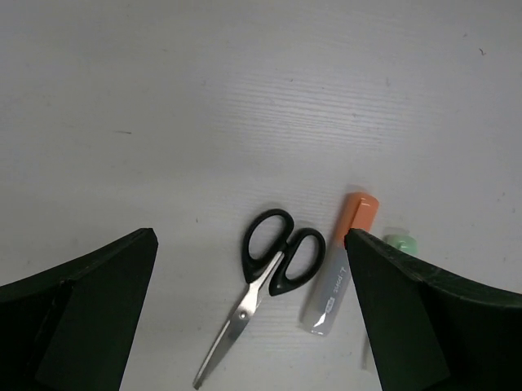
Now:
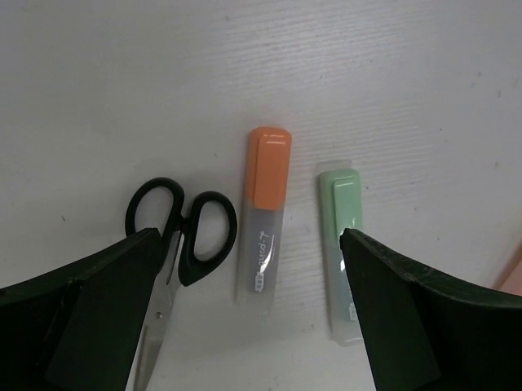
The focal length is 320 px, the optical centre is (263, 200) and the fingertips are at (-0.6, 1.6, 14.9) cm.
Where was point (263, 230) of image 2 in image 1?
[343, 265]
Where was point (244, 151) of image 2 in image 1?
[341, 206]
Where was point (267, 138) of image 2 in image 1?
[365, 201]
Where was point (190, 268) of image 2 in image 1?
[279, 282]
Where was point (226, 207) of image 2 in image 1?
[321, 242]
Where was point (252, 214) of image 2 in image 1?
[339, 252]
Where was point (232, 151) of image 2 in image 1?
[333, 203]
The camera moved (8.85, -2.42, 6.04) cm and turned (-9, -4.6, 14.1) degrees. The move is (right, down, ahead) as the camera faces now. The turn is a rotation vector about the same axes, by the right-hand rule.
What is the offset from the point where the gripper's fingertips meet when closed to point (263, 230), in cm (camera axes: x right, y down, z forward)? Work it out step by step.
Match in image 1: (343, 265)
Lens distortion: small
Corrected for the turn = (343, 265) rotated by (9, 4.6, -14.1) degrees = (377, 191)
Parallax in x = 377 - 263 = 114 px
Pixels from centre = 377 - 263 = 114 px
Depth = (focal length · move right - pixels from centre · move ahead) / parallax = (320 · 8.85 - 114 · 6.04) / 114 = (2832 - 688.56) / 114 = 2143.44 / 114 = 18.8 cm
Right of the camera = (x - centre x) · depth / focal length = (263 - 263) · 18.8 / 320 = 0.0 cm
Down from the camera = (y - centre y) · depth / focal length = (230 - 200) · 18.8 / 320 = 1.8 cm
From the fingertips = (right, down, depth) - fingertips = (0.0, 1.8, 18.8) - (-0.6, 1.6, 14.9) = (0.6, 0.2, 3.9) cm
Between the fingers? no
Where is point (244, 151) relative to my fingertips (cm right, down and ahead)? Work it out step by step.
Match in image 1: (341, 206)
Lens distortion: small
Corrected for the turn = (341, 206) rotated by (9, 4.6, -14.1) degrees = (363, 132)
Parallax in x = 363 - 244 = 119 px
Pixels from centre = 363 - 263 = 100 px
Depth = (focal length · move right - pixels from centre · move ahead) / parallax = (320 · 8.85 - 100 · 6.04) / 119 = (2832 - 604) / 119 = 2228 / 119 = 18.7 cm
Right of the camera = (x - centre x) · depth / focal length = (244 - 263) · 18.7 / 320 = -1.1 cm
Down from the camera = (y - centre y) · depth / focal length = (151 - 200) · 18.7 / 320 = -2.9 cm
From the fingertips = (right, down, depth) - fingertips = (-1.1, -2.9, 18.7) - (-0.6, 1.6, 14.9) = (-0.5, -4.5, 3.8) cm
Between the fingers? no
